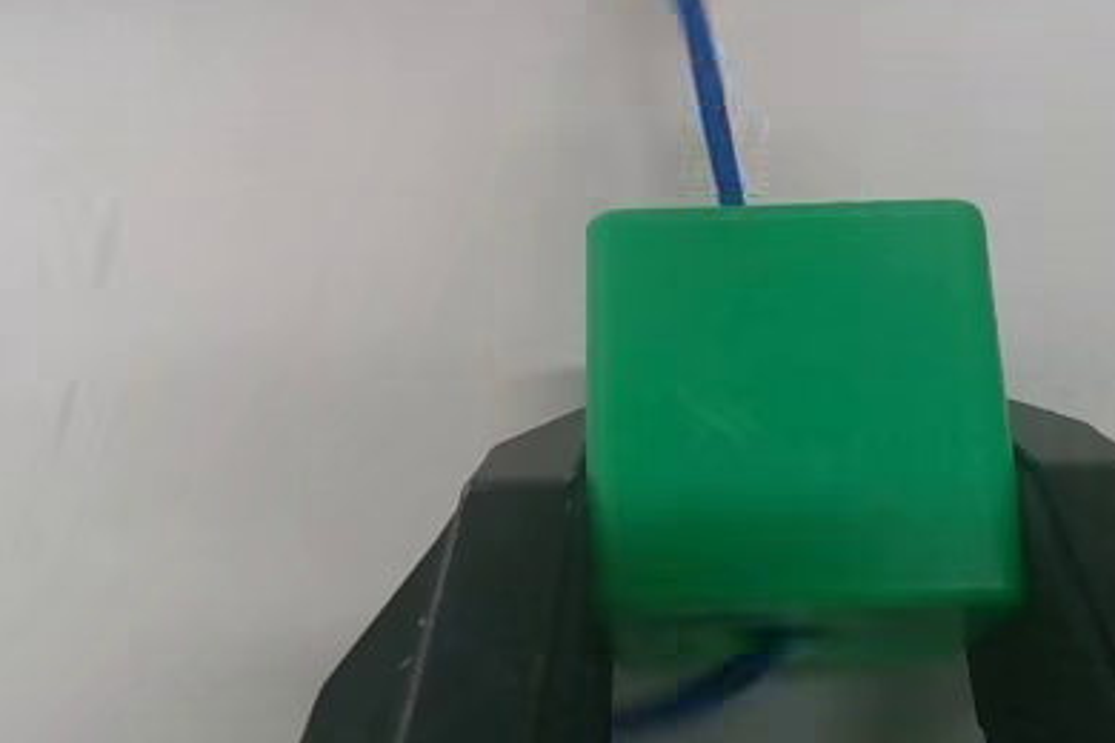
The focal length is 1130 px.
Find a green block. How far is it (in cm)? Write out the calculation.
Location: (801, 455)
Opposite edges: (589, 440), (1006, 426)
Size in the image = sqrt((1006 - 589)**2 + (440 - 426)**2) = 417 px
Real size ~ 2.8 cm
Depth = focal length * real size / size in the image = 1130 * 2.8 / 417 = 7.6 cm
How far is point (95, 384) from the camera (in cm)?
11.5
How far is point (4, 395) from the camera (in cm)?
11.5
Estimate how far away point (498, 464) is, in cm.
7.9
